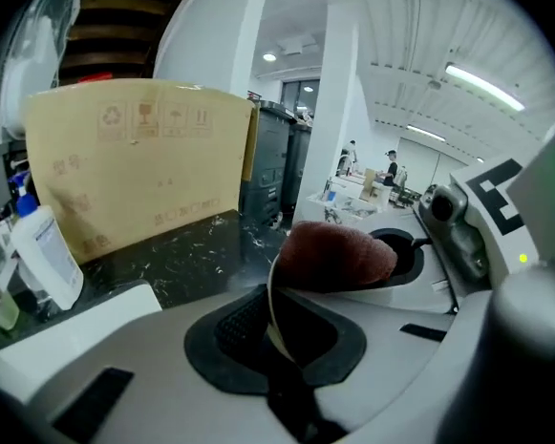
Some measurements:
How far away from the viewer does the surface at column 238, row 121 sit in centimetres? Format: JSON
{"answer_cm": 34.1}
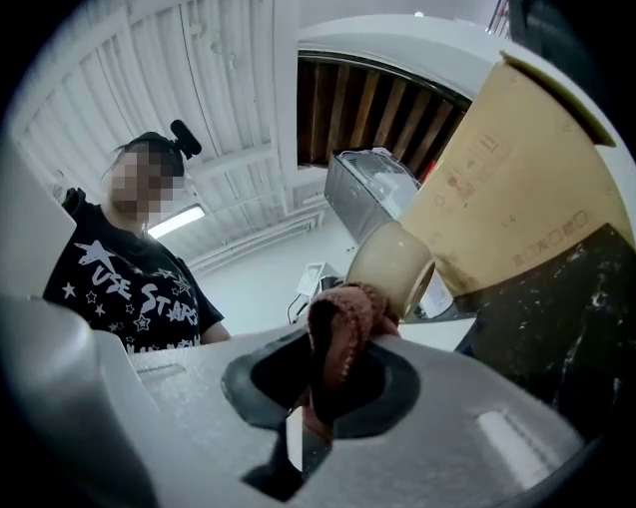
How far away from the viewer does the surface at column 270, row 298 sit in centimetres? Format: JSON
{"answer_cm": 244.1}
